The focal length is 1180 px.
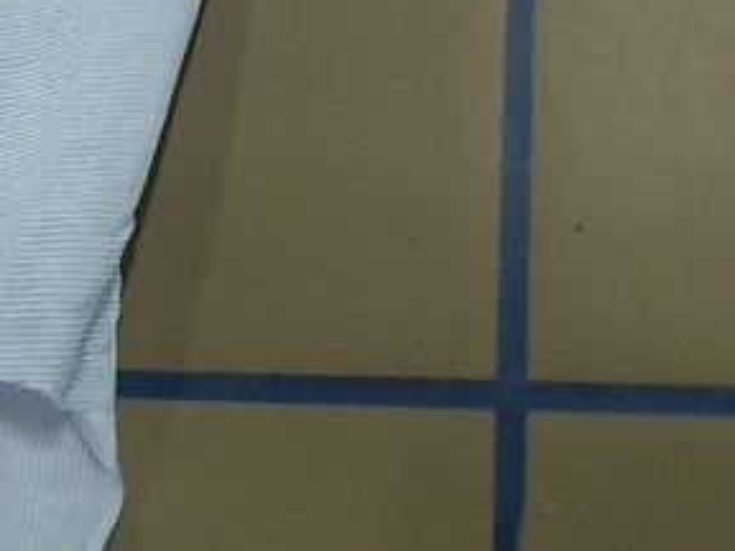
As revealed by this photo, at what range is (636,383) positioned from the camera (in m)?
0.37

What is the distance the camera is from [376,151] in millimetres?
406

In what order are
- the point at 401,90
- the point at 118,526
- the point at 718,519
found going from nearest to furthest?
1. the point at 718,519
2. the point at 118,526
3. the point at 401,90

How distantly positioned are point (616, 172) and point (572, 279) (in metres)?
0.04

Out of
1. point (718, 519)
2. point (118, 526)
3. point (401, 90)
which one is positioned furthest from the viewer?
point (401, 90)

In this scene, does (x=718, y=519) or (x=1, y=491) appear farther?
(x=1, y=491)

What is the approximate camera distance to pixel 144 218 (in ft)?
1.35

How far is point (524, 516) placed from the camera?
36.6 cm

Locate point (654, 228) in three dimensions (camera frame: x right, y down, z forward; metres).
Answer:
(0.093, -0.015, 0.386)

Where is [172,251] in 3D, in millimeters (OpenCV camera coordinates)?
(-67, -8, 406)

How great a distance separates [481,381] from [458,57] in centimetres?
11.5

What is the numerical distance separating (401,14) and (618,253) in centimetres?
11.6

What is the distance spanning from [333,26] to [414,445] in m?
0.15

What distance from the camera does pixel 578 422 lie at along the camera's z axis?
1.219ft

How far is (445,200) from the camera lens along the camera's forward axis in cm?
39.8

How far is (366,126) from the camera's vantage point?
1.343 feet

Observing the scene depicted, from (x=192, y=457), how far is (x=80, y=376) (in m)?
0.05

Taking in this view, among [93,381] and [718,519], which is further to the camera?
[93,381]

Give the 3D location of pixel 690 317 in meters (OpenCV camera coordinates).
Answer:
(0.102, 0.013, 0.376)

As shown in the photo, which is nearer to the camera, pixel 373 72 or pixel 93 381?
pixel 93 381

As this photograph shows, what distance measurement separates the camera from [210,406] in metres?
0.39

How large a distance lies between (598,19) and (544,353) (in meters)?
0.12

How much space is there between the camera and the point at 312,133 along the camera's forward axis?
41.1 cm
